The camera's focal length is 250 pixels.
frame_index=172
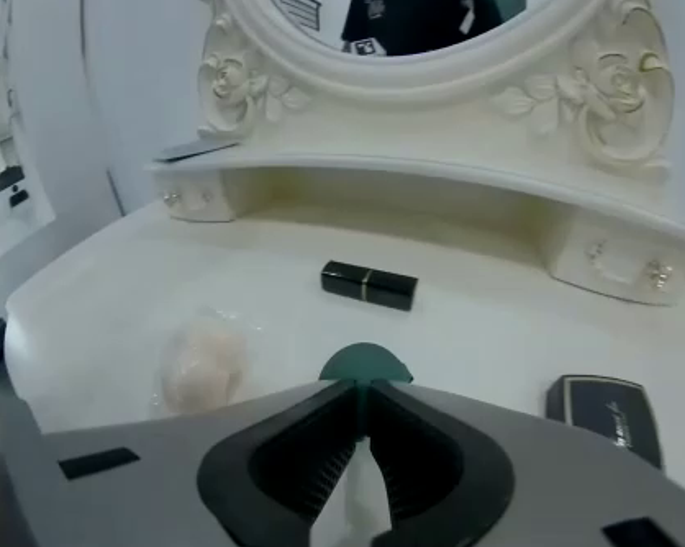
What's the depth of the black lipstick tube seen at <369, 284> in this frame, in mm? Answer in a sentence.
The black lipstick tube seen at <369, 284> appears at a camera distance of 180 mm.
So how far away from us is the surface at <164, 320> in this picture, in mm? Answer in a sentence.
From the viewpoint of this photo, the surface at <164, 320> is 192 mm away.
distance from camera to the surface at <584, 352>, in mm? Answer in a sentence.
Judging by eye, the surface at <584, 352> is 124 mm from the camera.
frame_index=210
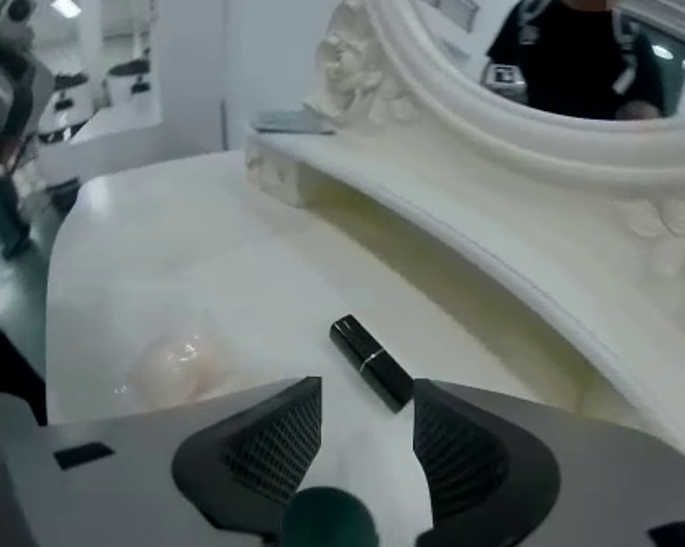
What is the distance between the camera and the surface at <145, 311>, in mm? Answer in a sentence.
From the viewpoint of this photo, the surface at <145, 311> is 185 mm away.
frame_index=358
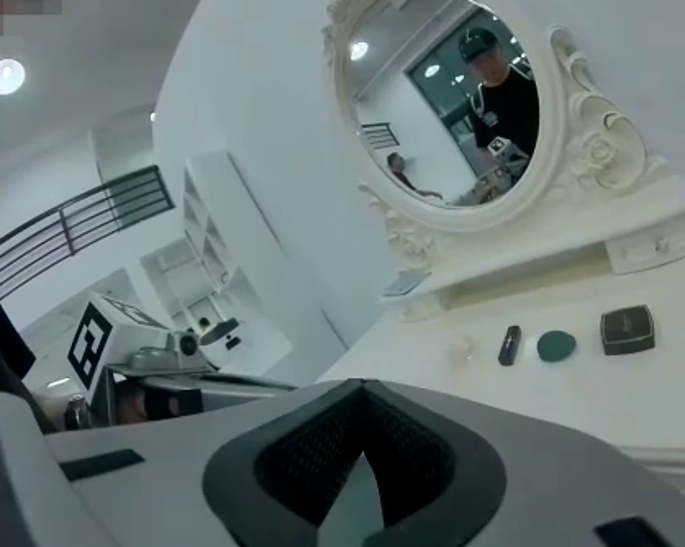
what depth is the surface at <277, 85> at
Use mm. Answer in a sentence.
Seen from the camera, the surface at <277, 85> lies at a depth of 804 mm.
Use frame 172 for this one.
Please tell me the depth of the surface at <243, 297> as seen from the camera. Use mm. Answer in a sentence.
The surface at <243, 297> is at a depth of 208 mm.
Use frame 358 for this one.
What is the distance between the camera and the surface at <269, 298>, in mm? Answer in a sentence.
The distance between the lens and the surface at <269, 298> is 1229 mm.
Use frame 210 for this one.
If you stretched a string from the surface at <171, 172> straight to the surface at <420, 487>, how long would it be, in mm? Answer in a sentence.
A string stretched from the surface at <171, 172> to the surface at <420, 487> would measure 548 mm.
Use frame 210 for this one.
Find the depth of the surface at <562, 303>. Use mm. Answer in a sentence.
The surface at <562, 303> sits 114 mm from the camera.
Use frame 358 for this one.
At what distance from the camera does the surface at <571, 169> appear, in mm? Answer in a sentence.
Relative to the camera, the surface at <571, 169> sits at a depth of 329 mm.
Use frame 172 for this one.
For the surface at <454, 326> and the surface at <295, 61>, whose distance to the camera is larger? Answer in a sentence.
For the surface at <454, 326> versus the surface at <295, 61>, the deeper object is the surface at <295, 61>.
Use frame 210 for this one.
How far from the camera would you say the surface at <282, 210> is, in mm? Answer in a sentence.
The surface at <282, 210> is at a depth of 328 mm.
